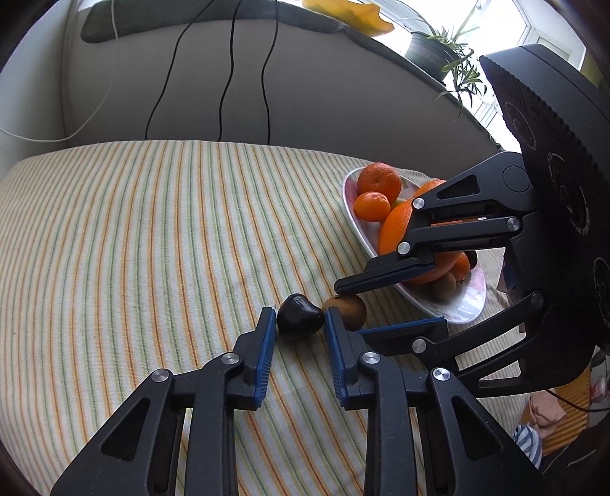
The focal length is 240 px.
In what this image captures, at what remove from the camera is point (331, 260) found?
0.579 feet

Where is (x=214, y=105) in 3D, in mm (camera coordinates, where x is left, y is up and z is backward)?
(139, 239, -308)

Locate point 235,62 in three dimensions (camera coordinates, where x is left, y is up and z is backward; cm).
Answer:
(9.8, 28.9, -25.8)

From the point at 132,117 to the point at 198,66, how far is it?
0.136m

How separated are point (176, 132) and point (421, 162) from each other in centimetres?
63.9

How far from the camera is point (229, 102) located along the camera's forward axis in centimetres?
31.4

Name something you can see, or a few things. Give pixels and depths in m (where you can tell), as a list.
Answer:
- striped cloth (153, 248): 0.130 m
- bowl (463, 309): 0.160 m
- dark plum (298, 316): 0.120 m
- potted plant (439, 50)
- brown kiwi (348, 310): 0.131 m

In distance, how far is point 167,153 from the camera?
185mm

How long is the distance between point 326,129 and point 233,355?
0.468 m

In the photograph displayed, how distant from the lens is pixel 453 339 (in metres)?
0.085

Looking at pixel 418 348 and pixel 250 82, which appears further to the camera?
pixel 250 82

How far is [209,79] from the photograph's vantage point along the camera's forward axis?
266 millimetres

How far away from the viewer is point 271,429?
92mm

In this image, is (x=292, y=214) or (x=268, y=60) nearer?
(x=292, y=214)

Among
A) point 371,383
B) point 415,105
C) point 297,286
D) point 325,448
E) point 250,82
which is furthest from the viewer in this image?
point 415,105

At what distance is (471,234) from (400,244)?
41 mm

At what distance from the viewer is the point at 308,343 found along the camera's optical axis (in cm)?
13.1

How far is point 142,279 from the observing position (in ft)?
0.379
